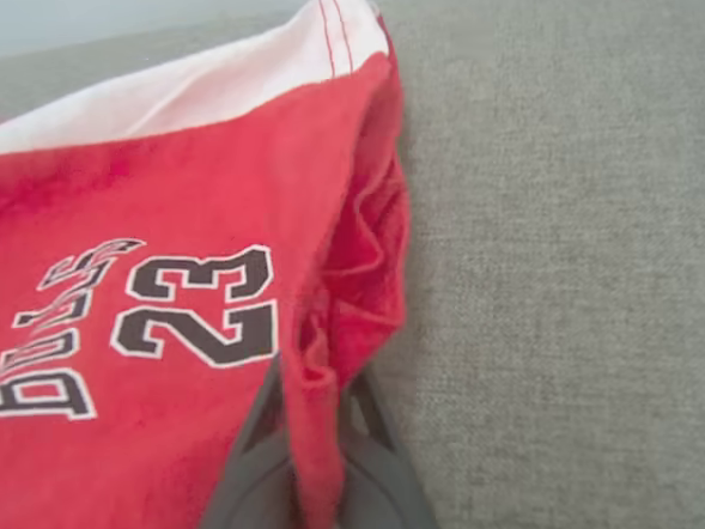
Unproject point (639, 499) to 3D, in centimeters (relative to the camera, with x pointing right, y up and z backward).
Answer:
(4.7, -3.8, -9.1)

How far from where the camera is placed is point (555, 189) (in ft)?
0.47

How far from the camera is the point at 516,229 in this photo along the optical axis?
5.42 inches

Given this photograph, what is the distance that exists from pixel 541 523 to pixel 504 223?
0.231 ft

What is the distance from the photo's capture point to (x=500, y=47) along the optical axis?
19.5 cm

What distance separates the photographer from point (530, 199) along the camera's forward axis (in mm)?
143

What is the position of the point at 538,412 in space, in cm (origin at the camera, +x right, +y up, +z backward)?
(3.4, -2.7, -10.6)

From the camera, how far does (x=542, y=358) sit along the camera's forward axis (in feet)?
0.37

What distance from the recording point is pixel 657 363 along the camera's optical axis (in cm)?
10.6

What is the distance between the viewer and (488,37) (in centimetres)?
20.2

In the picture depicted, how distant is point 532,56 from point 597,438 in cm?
12.7

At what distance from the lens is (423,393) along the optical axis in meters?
0.12

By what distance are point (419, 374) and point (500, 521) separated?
0.03 metres

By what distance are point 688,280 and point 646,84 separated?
0.07 m

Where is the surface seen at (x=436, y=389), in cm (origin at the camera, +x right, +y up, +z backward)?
(1.7, -2.5, -11.4)

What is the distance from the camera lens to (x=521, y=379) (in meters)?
0.11

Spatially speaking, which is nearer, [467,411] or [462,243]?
[467,411]

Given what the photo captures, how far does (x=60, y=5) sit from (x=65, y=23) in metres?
0.01
